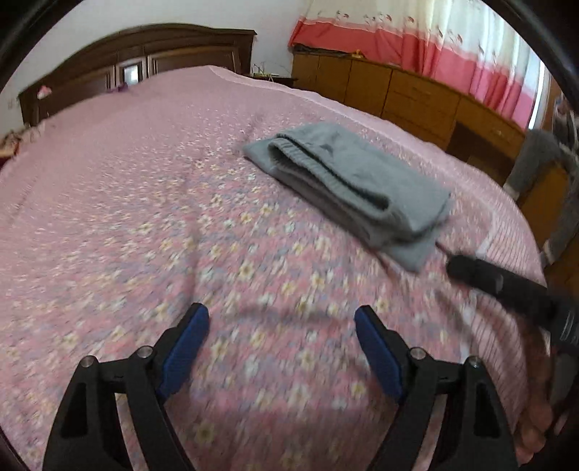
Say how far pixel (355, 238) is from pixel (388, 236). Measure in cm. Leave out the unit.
3.0
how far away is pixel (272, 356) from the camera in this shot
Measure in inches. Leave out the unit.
4.4
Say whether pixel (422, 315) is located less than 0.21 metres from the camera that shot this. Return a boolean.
True
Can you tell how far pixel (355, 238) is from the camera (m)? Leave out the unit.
0.179
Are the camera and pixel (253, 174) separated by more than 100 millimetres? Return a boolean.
True
